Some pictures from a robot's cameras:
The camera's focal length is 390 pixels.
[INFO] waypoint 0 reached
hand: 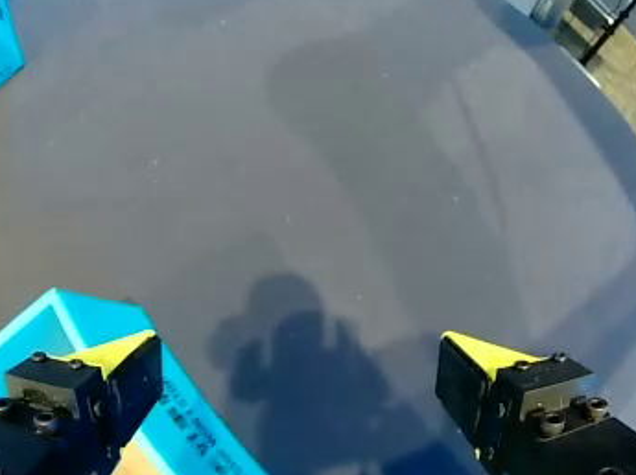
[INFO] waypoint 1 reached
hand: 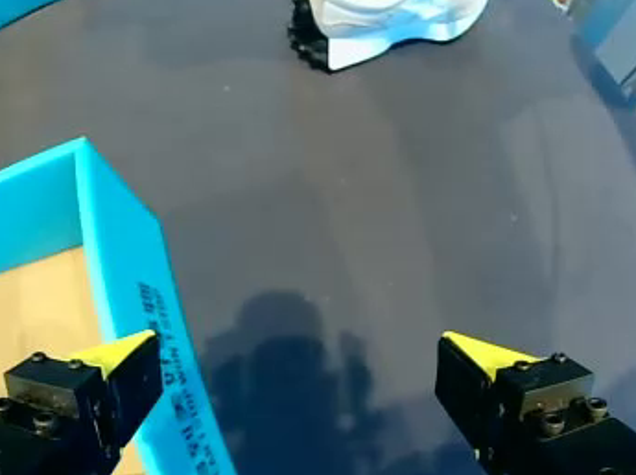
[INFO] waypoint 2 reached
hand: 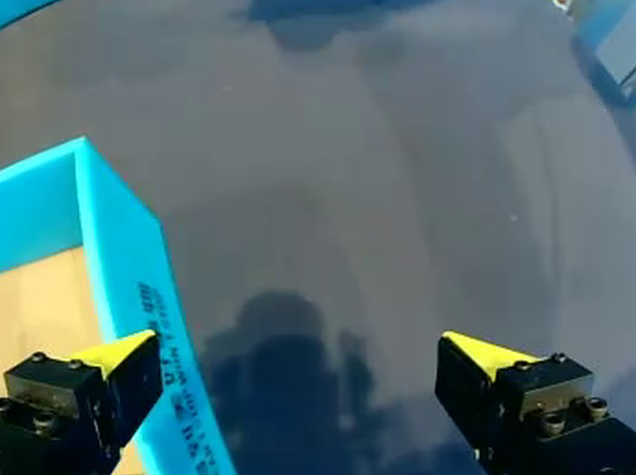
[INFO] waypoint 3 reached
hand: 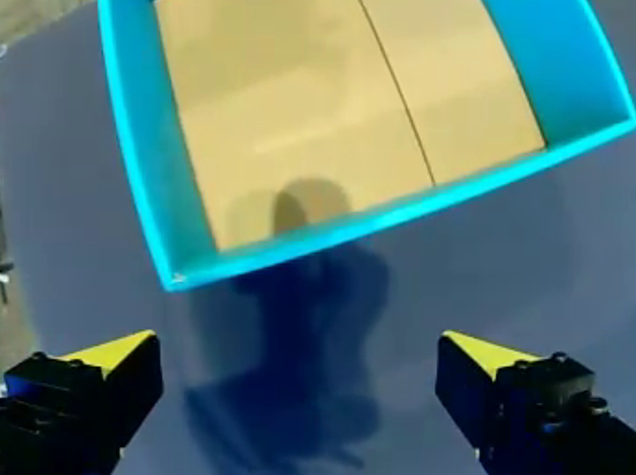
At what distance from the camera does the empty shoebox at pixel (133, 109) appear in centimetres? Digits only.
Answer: 21.9
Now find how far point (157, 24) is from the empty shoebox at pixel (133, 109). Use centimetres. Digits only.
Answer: 17.9
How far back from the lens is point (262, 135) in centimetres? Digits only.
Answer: 34.5
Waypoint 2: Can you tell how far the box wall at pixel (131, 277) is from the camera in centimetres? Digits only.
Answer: 21.5
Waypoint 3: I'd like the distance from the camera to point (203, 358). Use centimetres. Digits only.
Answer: 35.3
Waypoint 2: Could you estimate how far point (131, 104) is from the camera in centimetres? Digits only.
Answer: 36.1
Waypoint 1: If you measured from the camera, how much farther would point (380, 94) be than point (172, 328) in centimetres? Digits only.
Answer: 12.0
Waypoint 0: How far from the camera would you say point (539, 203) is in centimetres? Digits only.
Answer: 39.1
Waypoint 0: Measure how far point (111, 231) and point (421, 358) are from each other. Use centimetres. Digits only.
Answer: 33.3
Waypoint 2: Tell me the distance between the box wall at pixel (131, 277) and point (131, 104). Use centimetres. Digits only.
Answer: 23.6
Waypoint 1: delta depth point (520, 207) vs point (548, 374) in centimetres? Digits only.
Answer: 28.3
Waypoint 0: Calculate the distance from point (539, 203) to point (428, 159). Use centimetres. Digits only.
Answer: 14.2
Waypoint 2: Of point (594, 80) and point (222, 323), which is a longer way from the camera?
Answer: point (594, 80)
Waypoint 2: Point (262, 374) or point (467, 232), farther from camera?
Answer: point (467, 232)
